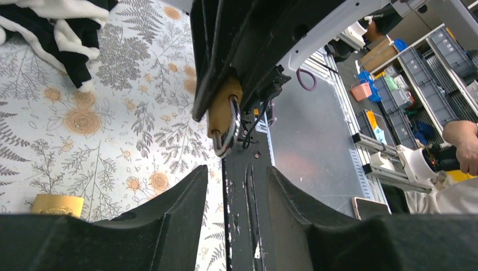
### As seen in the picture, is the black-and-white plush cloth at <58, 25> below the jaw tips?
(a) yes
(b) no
b

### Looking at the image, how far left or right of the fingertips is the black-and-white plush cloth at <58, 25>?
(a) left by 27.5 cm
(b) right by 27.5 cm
a

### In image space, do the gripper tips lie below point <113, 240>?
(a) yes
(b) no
b

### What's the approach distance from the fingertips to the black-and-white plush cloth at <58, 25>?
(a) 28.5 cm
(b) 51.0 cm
a

